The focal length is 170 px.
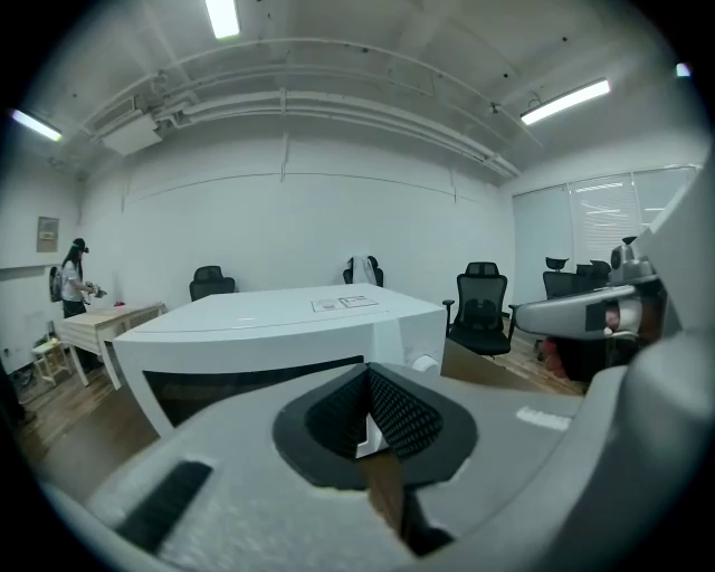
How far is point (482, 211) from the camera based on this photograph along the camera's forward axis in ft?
8.26

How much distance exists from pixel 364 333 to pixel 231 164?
7.945ft

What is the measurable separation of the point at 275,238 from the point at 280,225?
0.16m

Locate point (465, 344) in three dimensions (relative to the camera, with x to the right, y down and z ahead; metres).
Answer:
(0.817, 0.491, 1.166)

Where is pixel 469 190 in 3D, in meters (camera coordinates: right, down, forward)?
(1.860, -1.590, 2.400)

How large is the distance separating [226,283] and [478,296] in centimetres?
255.4

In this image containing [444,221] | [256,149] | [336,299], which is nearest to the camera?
[336,299]

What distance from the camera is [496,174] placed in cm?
262.5

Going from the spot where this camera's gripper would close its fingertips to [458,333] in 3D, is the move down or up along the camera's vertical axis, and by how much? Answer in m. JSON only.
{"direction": "down", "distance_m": 0.407}

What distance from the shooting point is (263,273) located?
167.8 cm

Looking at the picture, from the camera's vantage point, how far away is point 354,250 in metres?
1.94

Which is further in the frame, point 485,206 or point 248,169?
point 485,206

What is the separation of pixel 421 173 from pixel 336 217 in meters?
1.44

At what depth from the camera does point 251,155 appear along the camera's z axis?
1483mm

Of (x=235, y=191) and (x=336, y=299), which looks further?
(x=235, y=191)

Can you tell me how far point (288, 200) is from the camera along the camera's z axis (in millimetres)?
1676

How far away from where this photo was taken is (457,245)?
2.38 m

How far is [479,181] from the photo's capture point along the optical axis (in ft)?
8.10

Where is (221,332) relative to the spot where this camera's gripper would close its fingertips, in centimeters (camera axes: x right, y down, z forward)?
(-15.7, 0.0, 3.5)

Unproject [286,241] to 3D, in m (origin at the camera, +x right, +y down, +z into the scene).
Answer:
(-0.817, -0.444, 1.718)

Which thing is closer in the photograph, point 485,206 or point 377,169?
point 377,169

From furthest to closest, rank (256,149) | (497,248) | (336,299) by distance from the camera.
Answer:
(497,248)
(256,149)
(336,299)

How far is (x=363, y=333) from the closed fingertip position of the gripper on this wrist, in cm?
7.1

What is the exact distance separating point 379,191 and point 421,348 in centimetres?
214.3

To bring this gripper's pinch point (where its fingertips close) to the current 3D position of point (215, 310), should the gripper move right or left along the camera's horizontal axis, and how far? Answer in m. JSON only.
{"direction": "left", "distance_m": 0.244}

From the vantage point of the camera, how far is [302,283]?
180.8 centimetres

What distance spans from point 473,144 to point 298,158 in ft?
7.66
